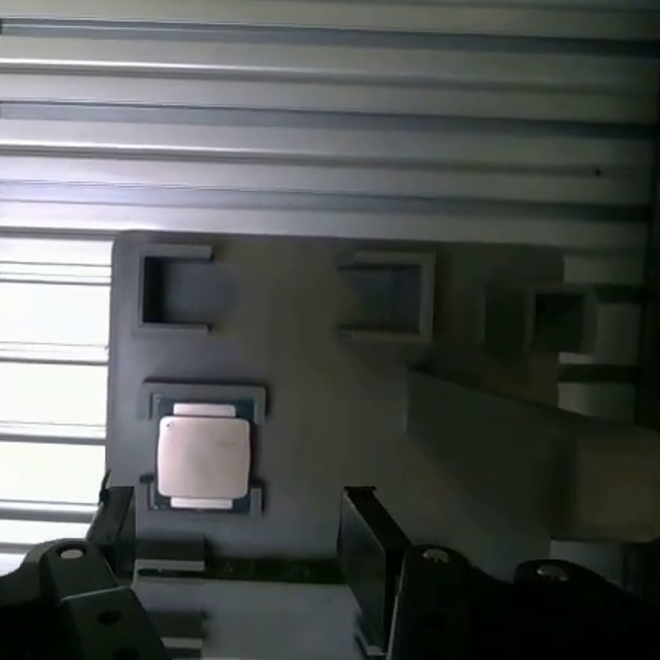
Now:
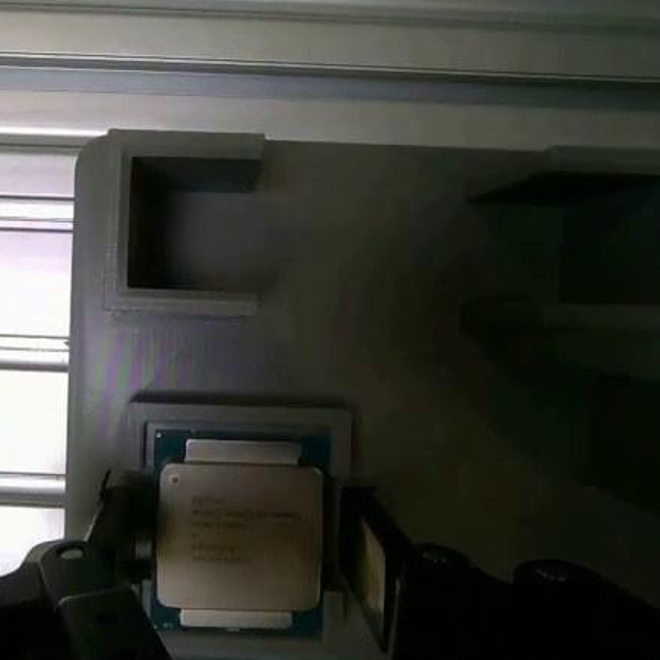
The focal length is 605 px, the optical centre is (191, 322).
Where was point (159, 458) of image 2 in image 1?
[159, 412]
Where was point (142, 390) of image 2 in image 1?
[150, 376]
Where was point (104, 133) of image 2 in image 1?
[127, 229]
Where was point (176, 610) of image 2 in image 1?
[168, 498]
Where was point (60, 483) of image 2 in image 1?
[102, 430]
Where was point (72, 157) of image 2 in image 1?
[109, 242]
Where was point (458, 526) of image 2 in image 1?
[330, 453]
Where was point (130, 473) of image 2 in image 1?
[143, 421]
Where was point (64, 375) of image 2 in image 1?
[104, 368]
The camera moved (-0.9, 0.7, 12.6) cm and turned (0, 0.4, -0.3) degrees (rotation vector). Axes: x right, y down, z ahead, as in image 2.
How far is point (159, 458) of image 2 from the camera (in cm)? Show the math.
Match in image 1: (159, 412)
Lens distortion: small
Without the rotation = (159, 412) rotated by (0, -0.4, 0.3) degrees = (154, 412)
Shift in y = 412 - 458 = -46 px
Pixels from centre = 412 - 322 = 90 px
Depth = (focal length * move down - pixels from centre * move ahead) / shift = (605 * 0.7 - 90 * 12.6) / (-46) = (423.5 - 1134) / (-46) = -710.5 / (-46) = 15.4 cm
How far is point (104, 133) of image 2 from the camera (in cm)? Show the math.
Match in image 1: (127, 229)
Lens distortion: small
Without the rotation = (127, 229) rotated by (0, -0.4, 0.3) degrees = (123, 229)
Shift in y = 229 - 133 = 96 px
Pixels from centre = 229 - 322 = -93 px
Depth = (focal length * move down - pixels from centre * move ahead) / shift = (605 * 0.7 - (-93) * 12.6) / 96 = (423.5 - (-1171.8)) / 96 = 1595.3 / 96 = 16.6 cm
